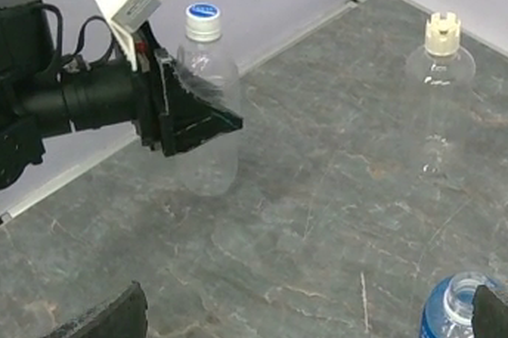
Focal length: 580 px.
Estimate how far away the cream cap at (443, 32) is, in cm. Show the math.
True span ≈ 3.9 cm
Endpoints: (443, 14), (443, 56)
Apparent span = 56 - 14 = 42 px
Distance = focal length × true span / apparent span = 580 × 3.9 / 42 = 53.9 cm
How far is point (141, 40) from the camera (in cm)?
47.9
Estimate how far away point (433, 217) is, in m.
0.63
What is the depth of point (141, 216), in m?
0.68
